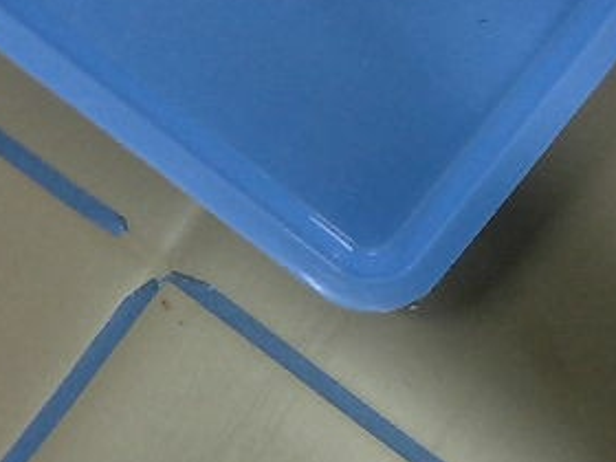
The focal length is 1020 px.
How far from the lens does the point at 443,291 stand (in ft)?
1.473

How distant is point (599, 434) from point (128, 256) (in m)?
0.227

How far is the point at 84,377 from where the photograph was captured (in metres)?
0.470

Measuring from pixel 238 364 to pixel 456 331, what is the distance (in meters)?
0.099

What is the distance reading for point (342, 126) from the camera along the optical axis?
1.440 ft

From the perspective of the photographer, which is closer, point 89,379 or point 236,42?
point 236,42

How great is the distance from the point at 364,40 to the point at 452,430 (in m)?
0.177

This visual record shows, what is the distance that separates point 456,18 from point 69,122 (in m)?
0.172

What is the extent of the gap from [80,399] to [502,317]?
195mm

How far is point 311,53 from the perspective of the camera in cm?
43.5

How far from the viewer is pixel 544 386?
1.476 ft

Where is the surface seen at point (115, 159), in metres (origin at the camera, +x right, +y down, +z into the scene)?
(-0.083, -0.031, 0.455)

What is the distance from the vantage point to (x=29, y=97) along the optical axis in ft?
1.499

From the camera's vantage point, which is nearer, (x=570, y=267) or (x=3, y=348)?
(x=570, y=267)

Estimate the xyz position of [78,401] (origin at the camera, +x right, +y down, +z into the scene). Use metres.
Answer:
(-0.104, 0.078, 0.472)

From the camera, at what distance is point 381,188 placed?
442mm

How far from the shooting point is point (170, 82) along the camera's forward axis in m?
0.442

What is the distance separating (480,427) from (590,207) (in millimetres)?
111

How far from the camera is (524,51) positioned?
1.403 ft

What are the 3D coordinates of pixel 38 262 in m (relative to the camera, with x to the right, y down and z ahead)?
(-0.119, 0.015, 0.466)
